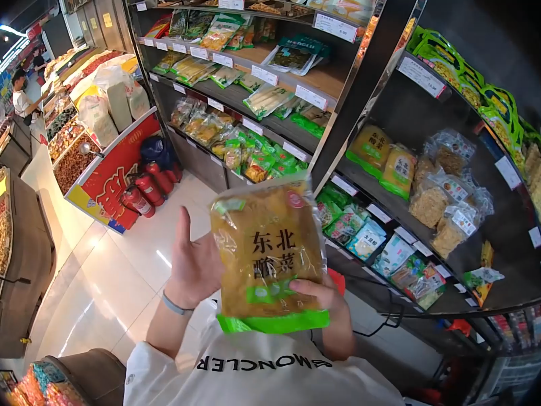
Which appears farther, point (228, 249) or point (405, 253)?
point (405, 253)

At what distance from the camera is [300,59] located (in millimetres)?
543

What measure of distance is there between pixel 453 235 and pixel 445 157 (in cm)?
31.0

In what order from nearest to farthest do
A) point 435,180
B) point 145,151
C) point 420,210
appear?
point 435,180 → point 420,210 → point 145,151

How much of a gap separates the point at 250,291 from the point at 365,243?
0.923m

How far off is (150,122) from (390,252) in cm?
174.1

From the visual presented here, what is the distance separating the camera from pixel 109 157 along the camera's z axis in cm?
103.4

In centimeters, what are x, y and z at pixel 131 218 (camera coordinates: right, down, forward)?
(-121.3, 12.7, 151.8)

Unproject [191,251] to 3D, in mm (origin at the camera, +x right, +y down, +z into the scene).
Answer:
(-115, 71, 280)

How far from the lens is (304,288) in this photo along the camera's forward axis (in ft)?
0.974

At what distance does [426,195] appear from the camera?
592mm

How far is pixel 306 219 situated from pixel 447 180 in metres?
0.577

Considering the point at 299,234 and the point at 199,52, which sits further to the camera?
the point at 199,52

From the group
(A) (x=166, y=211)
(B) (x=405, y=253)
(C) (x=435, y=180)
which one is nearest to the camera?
(C) (x=435, y=180)

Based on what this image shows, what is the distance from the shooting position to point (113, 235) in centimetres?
151.2

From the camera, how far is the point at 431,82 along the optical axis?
26.4 cm

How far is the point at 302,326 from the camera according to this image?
303 millimetres

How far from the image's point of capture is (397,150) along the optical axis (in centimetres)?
71.4

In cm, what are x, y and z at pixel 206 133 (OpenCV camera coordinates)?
(-42.2, -46.6, 128.4)

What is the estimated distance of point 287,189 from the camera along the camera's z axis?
328mm

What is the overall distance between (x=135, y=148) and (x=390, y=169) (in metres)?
1.554

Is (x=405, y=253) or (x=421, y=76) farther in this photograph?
(x=405, y=253)

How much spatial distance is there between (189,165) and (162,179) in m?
0.312
